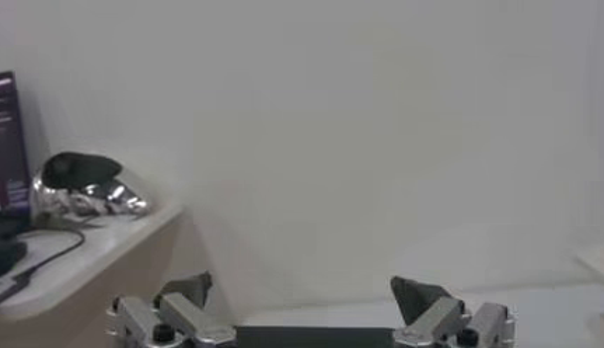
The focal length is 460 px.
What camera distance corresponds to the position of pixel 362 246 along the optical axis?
2.366ft

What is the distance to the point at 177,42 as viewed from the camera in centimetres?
71.2

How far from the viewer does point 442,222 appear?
2.272 ft

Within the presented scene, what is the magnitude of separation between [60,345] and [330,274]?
0.555m

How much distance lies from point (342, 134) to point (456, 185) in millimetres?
181

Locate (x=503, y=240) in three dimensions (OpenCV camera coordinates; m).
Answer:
(0.293, 0.097, 0.681)

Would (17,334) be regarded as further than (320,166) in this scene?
Yes

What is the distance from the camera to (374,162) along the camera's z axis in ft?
2.272

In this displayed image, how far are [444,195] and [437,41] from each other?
0.722 ft

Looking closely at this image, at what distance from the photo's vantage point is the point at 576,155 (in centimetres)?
64.3

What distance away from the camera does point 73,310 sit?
2.785 feet

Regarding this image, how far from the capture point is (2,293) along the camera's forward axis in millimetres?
432

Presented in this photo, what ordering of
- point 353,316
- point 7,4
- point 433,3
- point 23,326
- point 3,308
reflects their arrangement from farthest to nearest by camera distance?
point 23,326
point 7,4
point 353,316
point 433,3
point 3,308

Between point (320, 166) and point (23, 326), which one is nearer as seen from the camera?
point (320, 166)

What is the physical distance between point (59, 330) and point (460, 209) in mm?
762

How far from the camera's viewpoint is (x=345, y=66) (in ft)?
2.211

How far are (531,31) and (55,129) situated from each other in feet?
2.496

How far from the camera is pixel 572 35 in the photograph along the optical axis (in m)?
0.616

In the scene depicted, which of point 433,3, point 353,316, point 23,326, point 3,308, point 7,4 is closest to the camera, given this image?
point 3,308

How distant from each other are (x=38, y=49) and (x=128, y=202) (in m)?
0.317

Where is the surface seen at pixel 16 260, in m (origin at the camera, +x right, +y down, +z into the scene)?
(-0.348, 0.105, 0.544)

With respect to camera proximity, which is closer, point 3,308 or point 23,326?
point 3,308

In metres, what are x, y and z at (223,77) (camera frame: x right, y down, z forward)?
(-0.122, -0.149, 0.710)
